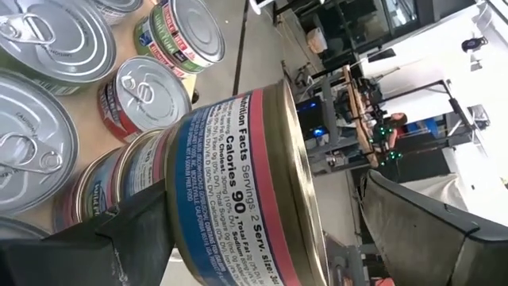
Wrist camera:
If you convert top-origin pixel y to y-up coordinates using y' = height - y, which has the larger y', the silver-top can seen at (40, 150) or the tuna can seen at (242, 206)?
=> the silver-top can
Turning the photo upside down by spinning it 180 degrees, on which side would the silver-top can seen at (40, 150) appear, left or right?
=> right
Ignoring the half of the frame that the silver-top can seen at (40, 150) is missing from, which half remains to look at, left or right?
=> left
Suppose someone stood far beyond both objects, looking straight back toward the camera. Which would be farther from them, the silver-top can seen at (40, 150) or the tuna can seen at (242, 206)?
=> the tuna can
